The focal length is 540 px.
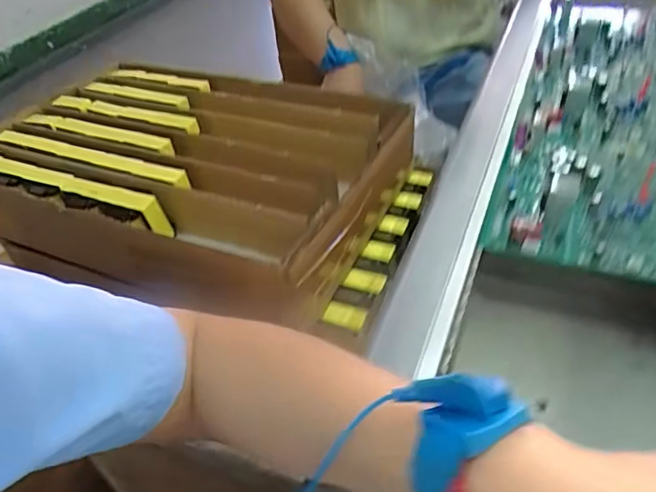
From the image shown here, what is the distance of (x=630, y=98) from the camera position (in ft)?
1.872

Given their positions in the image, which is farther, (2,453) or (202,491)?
(202,491)

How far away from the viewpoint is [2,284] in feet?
0.751

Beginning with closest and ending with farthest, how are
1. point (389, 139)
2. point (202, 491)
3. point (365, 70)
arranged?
1. point (389, 139)
2. point (202, 491)
3. point (365, 70)

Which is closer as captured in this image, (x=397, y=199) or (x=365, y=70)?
(x=397, y=199)

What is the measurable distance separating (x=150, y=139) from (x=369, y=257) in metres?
0.221

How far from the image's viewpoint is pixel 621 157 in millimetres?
491

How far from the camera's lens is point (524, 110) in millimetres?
554

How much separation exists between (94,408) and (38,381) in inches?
1.11

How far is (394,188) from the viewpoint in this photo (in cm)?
50.6

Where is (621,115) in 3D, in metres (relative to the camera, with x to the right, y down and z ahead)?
(0.298, -0.132, 0.547)

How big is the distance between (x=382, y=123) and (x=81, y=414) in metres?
0.330

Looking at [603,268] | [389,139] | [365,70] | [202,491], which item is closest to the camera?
[603,268]

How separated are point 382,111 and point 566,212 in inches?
6.91

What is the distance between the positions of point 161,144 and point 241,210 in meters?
0.130

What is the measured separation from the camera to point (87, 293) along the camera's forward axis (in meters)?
0.266

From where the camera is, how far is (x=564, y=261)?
411 millimetres

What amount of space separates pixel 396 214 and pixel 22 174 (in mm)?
327

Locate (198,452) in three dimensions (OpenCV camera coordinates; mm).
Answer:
(-142, 226, 592)

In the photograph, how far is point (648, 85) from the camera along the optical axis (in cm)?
59.8

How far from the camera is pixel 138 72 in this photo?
62.1 cm

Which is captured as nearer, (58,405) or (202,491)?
(58,405)

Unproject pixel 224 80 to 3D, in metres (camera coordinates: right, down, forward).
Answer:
(-0.109, -0.174, 0.568)
